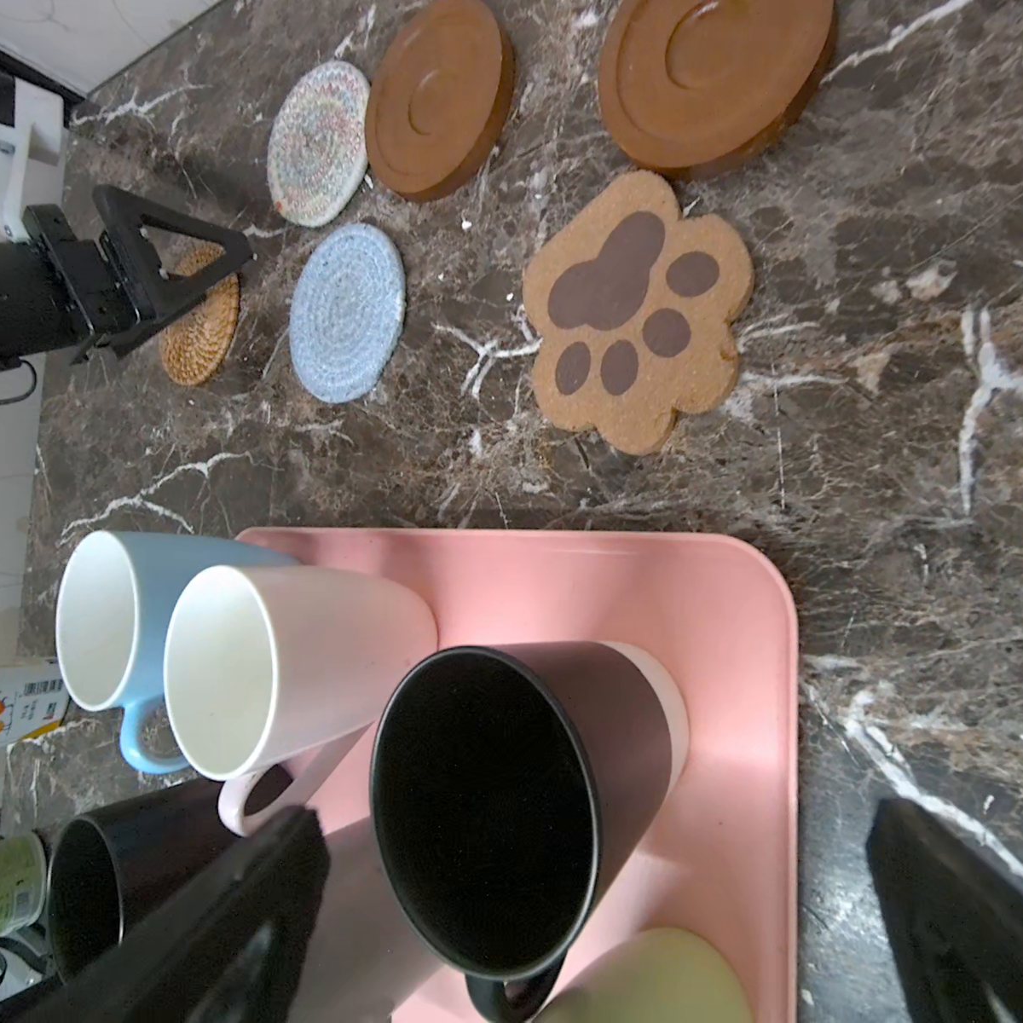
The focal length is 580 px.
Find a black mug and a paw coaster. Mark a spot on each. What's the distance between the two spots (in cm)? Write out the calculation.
Black mug: pixel (533, 740), depth ≈ 25.3 cm
Paw coaster: pixel (640, 279), depth ≈ 27.0 cm
Offset across the image ≈ 20.2 cm
Depth offset = 27.0 − 25.3 = 1.7 cm
Straight-line distance = √(offset across the image² + depth offset²) = √(20.2² + 1.7²) = 20.3 cm
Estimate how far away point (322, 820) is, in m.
0.349
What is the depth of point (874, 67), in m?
0.233
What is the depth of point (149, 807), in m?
0.304
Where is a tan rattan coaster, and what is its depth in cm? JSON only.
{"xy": [197, 338], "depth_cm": 45.2}
